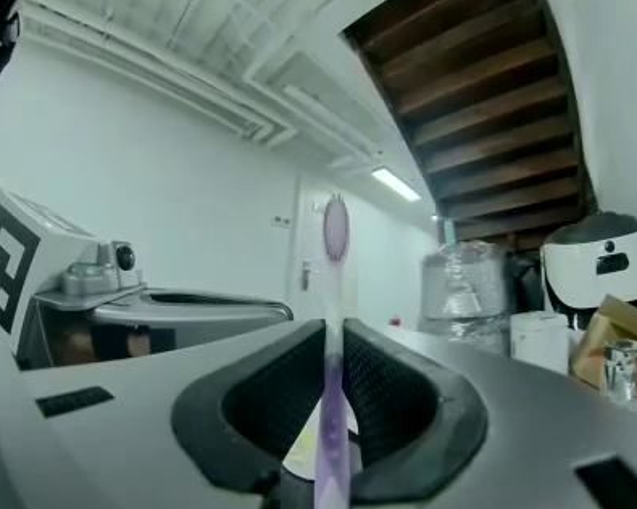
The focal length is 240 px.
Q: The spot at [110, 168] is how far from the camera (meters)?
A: Approximately 1.39 metres
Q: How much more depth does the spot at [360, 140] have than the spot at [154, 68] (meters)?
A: Approximately 1.00 metres
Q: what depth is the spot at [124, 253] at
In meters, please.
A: Approximately 0.16 metres
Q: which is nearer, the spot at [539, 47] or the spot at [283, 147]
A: The spot at [539, 47]
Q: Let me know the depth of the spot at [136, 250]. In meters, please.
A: Approximately 1.54 metres
